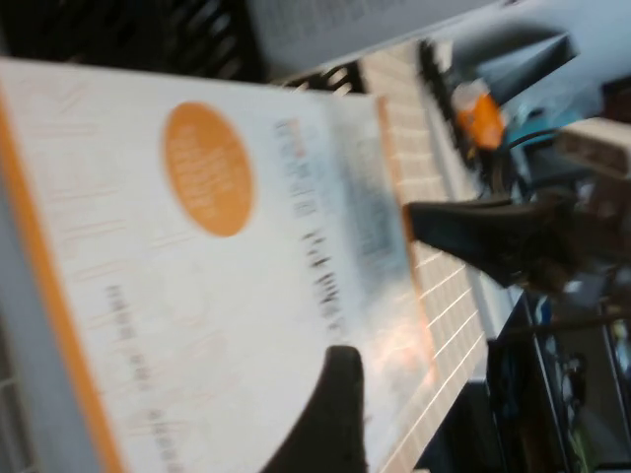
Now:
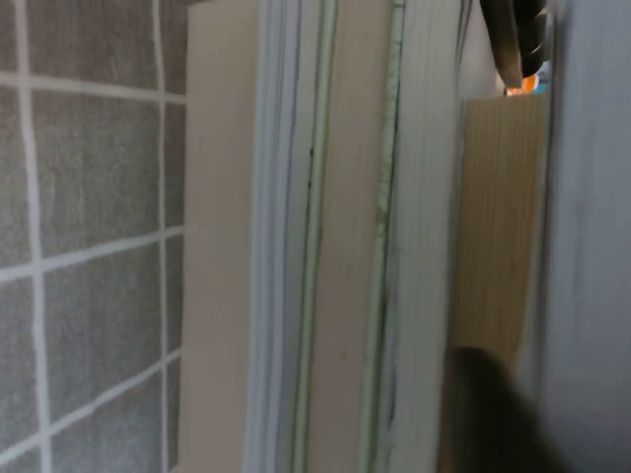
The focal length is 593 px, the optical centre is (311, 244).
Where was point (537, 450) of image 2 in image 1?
on the gripper
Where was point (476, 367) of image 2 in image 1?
on the gripper
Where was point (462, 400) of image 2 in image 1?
on the gripper
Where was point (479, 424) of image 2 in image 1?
on the gripper
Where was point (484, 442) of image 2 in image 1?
on the gripper
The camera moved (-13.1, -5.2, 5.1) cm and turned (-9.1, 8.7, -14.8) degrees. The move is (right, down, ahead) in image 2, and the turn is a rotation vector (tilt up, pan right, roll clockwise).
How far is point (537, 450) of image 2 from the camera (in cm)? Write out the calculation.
In image 1: it moves with the camera, so can't triangulate
Depth by eye ≈ 7.7 cm
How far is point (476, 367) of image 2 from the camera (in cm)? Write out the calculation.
In image 1: it moves with the camera, so can't triangulate
Depth by eye ≈ 10.1 cm
